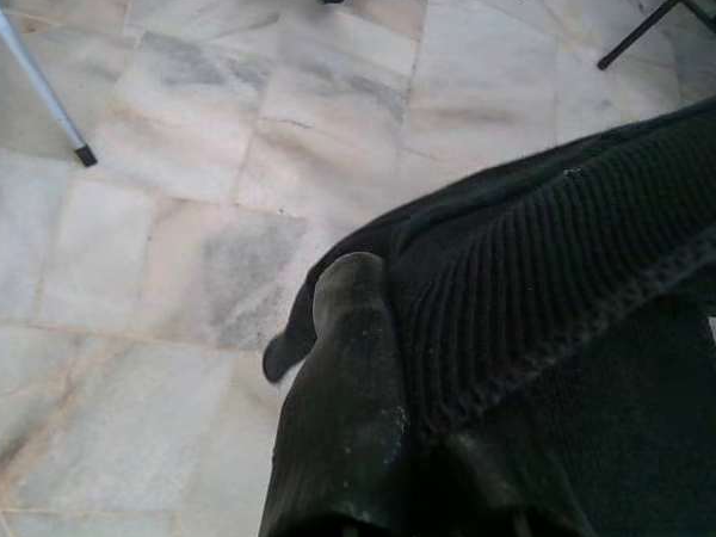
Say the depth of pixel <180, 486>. Looks like 62.1 centimetres.
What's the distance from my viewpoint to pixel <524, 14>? The camera is 109.5 centimetres from pixel <524, 14>.
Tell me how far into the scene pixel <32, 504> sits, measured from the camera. Pixel <32, 504> sits about 58.7 centimetres away.
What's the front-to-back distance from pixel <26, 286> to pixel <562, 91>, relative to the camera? By about 33.4 centimetres.
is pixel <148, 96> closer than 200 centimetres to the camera yes
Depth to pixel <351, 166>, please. Pixel <351, 166> sits about 86.4 centimetres away.
